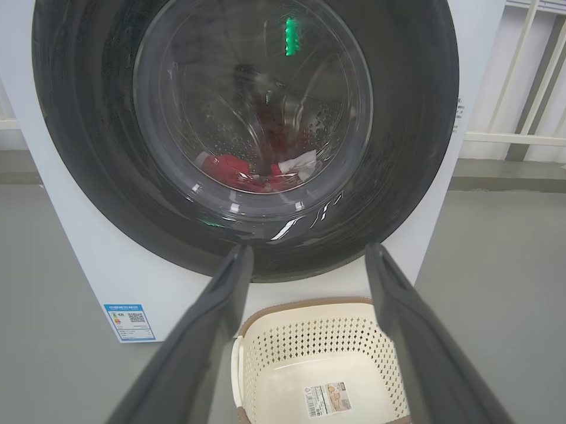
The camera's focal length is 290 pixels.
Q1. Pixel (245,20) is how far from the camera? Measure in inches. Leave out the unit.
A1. 12.1

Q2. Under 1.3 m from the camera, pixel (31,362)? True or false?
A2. True.

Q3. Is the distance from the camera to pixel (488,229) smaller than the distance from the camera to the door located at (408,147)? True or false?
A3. False.

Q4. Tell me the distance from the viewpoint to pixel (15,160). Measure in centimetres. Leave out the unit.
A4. 109.0

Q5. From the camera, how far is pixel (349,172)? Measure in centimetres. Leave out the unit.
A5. 39.9

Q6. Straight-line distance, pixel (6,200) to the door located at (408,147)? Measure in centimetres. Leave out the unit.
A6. 139.2

